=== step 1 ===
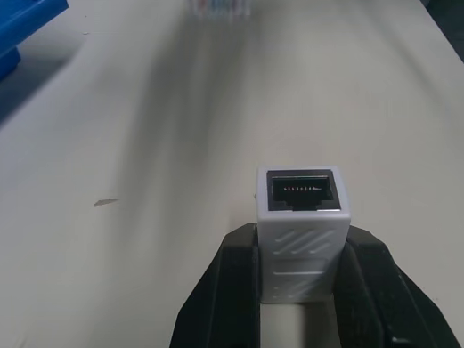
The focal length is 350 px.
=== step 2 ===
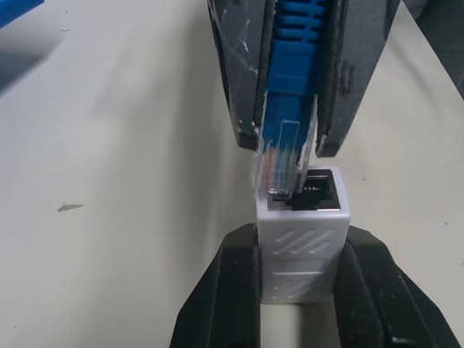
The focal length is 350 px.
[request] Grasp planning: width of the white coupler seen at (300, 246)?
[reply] 20 mm
